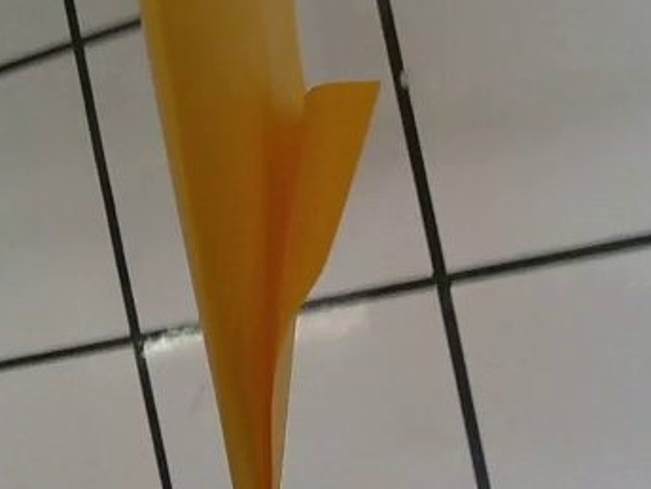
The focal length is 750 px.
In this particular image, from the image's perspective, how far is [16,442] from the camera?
9.89 inches

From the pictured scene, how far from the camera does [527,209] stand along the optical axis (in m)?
0.22

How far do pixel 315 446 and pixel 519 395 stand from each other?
6.3 cm

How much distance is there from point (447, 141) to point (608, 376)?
0.08 meters

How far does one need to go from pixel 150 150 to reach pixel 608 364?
151mm

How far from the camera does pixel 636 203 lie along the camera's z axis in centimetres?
21.0

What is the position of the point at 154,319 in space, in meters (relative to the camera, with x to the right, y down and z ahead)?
(-0.056, 0.024, 0.240)

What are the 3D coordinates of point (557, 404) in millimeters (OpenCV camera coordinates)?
(65, 45, 214)

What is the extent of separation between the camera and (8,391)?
0.25 metres

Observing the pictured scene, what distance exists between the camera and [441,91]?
221mm

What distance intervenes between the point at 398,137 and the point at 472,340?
63 mm

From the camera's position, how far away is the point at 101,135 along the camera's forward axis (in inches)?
9.60

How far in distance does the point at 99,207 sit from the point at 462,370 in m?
0.13

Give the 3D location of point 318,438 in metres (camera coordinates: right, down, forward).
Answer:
(-0.002, 0.060, 0.229)

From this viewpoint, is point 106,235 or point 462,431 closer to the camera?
point 462,431

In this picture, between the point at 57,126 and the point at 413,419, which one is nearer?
the point at 413,419

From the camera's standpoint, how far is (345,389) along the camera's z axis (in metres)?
0.23

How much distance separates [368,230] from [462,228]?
27 mm

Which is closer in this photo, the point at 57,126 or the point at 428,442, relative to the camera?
the point at 428,442

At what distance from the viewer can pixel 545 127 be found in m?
0.21

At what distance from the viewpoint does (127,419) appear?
0.794 ft
